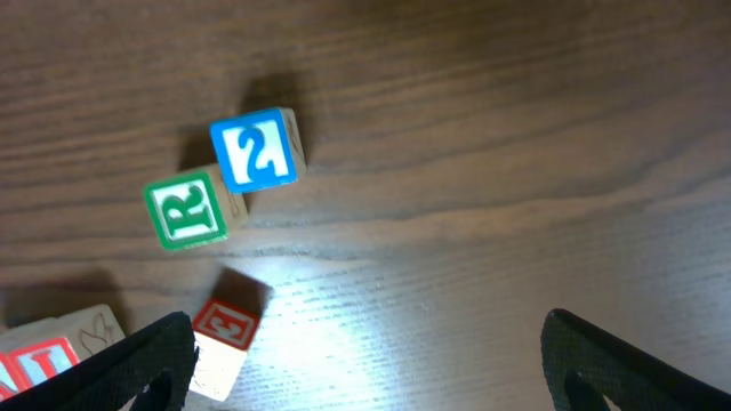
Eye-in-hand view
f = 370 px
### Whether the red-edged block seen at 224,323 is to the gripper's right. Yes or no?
No

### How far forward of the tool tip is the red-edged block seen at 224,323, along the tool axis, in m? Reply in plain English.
Approximately 0.067 m.

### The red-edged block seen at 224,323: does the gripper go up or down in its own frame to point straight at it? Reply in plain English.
The gripper should go down.

